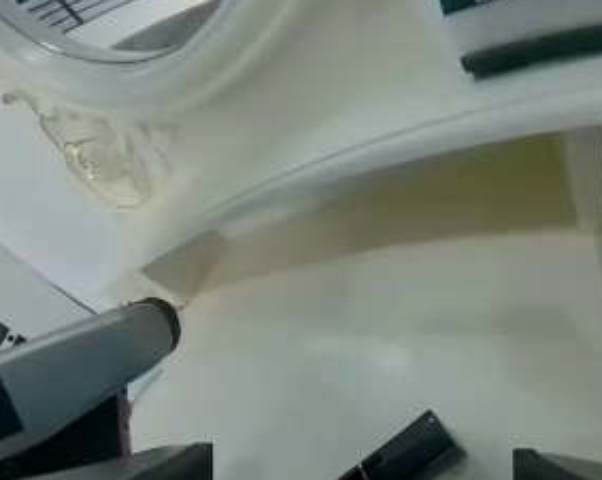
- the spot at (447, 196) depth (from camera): 21.2 cm
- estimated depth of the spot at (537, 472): 4.9 cm
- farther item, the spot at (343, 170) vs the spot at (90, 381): the spot at (343, 170)
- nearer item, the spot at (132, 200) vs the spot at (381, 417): the spot at (381, 417)
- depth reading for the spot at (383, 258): 21.3 cm
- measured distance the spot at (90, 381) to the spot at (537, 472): 13.8 cm
